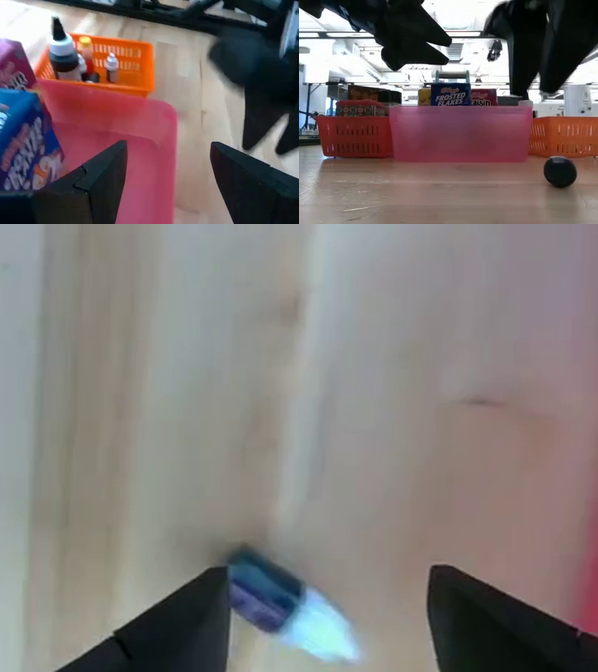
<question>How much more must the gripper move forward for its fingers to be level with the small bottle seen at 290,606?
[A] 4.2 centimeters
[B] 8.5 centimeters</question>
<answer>A</answer>
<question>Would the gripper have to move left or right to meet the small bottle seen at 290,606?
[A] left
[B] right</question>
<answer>A</answer>
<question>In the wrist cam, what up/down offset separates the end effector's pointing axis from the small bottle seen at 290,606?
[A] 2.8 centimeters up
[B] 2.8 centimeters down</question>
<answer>B</answer>
